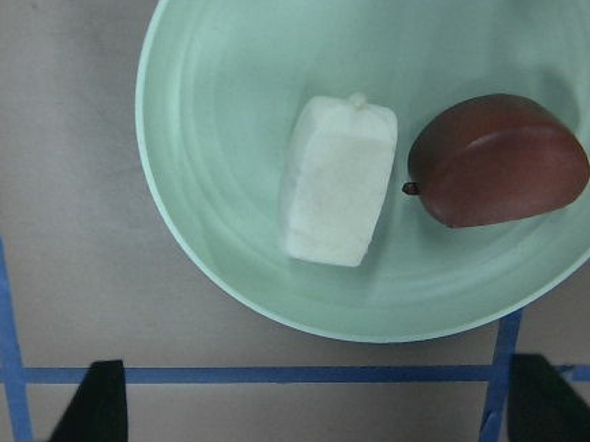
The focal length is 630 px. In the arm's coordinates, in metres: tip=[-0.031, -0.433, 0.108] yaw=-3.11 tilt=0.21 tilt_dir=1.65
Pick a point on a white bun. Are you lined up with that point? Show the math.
White bun: at (340, 179)
Spot straight below the gripper: (296, 242)
Error right in the picture ≈ 0.016 m
Error up in the picture ≈ 0.025 m
Picture right, in the arm's axes = (cos(yaw), sin(yaw)) = (cos(-3.11), sin(-3.11)) = (-1.000, -0.032)
Picture up, in the arm's axes = (-sin(yaw), cos(yaw)) = (0.032, -1.000)
Move = error right * picture right + error up * picture up = 0.016 * (-1.000, -0.032) + 0.025 * (0.032, -1.000) = (-0.015, -0.026) m
New position = tip + move = (-0.031, -0.433) + (-0.015, -0.026) = (-0.046, -0.459) m
Length of the move = sqrt((-0.015)^2 + (-0.026)^2) = 0.030 m
Lined up (within 0.02 m)? 0.030 >= 0.02, so no
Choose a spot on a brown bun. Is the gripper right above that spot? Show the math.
Brown bun: at (500, 161)
Spot straight below the gripper: (296, 242)
Error right in the picture ≈ 0.075 m
Error up in the picture ≈ 0.028 m
Picture right, in the arm's axes = (cos(yaw), sin(yaw)) = (cos(-3.11), sin(-3.11)) = (-1.000, -0.032)
Picture up, in the arm's axes = (-sin(yaw), cos(yaw)) = (0.032, -1.000)
Move = error right * picture right + error up * picture up = 0.075 * (-1.000, -0.032) + 0.028 * (0.032, -1.000) = (-0.074, -0.030) m
New position = tip + move = (-0.031, -0.433) + (-0.074, -0.030) = (-0.105, -0.463) m
Length of the move = sqrt((-0.074)^2 + (-0.030)^2) = 0.080 m
Lined up (within 0.02 m)? 0.080 >= 0.02, so no
